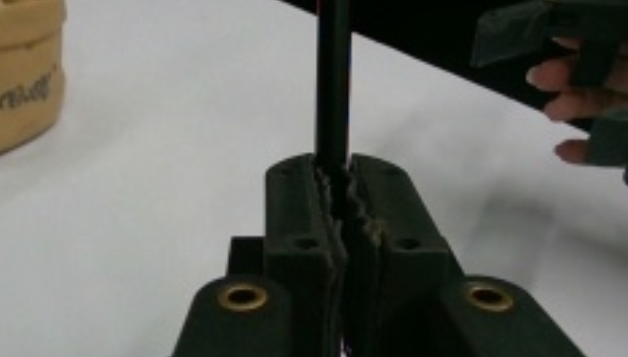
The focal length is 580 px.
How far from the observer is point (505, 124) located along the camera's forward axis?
1.561ft

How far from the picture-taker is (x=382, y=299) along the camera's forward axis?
77mm

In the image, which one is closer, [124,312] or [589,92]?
[124,312]

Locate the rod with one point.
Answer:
(334, 14)

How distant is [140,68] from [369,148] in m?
0.163

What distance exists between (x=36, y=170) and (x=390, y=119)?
245 mm

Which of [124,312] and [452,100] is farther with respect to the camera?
[452,100]

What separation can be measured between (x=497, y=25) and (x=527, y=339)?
244mm

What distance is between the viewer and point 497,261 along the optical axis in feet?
1.087

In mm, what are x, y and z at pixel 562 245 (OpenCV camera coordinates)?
(149, 41, 361)

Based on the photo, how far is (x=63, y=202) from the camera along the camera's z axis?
272 mm

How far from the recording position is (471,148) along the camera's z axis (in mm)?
427

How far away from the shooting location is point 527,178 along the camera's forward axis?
0.415 metres

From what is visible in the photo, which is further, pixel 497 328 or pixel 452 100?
pixel 452 100

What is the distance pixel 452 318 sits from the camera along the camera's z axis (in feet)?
0.224

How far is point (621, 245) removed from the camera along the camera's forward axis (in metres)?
0.379

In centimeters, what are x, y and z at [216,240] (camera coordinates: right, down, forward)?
(-4.8, 3.0, 28.1)

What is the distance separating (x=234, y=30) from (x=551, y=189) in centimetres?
27.1
